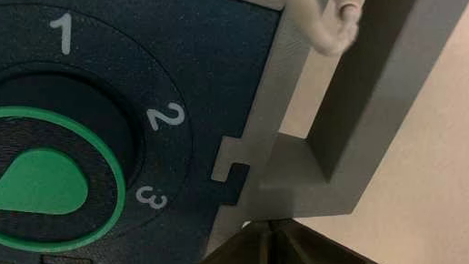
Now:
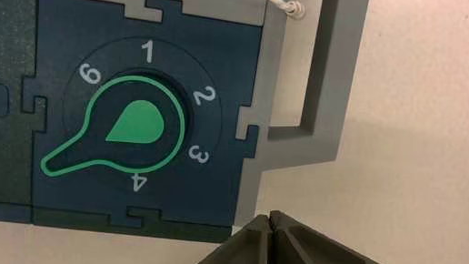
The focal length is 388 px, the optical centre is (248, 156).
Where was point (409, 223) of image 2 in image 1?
[441, 153]
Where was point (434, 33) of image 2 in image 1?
out of view
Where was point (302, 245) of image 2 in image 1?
on the gripper
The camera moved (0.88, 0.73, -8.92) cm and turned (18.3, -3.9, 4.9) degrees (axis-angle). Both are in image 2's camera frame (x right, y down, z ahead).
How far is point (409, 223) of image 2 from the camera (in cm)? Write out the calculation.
Same point in image 1: (441, 153)
Lens distortion: small
Without the rotation = (441, 153) rotated by (-18.3, 3.9, -4.9) degrees = (489, 264)
Parallax in x = 489 − 409 = 80 px
Pixels from centre = 489 − 248 = 241 px
Depth = (focal length × move right − pixels from centre × move ahead) / parallax = (388 × 0.88 − 241 × (-8.92)) / 80 = (341.44 − (-2149.72)) / 80 = 2491.16 / 80 = 31.1 cm
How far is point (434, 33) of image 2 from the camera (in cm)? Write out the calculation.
Same point in image 1: out of view, so can't triangulate
Depth ≈ 27.3 cm
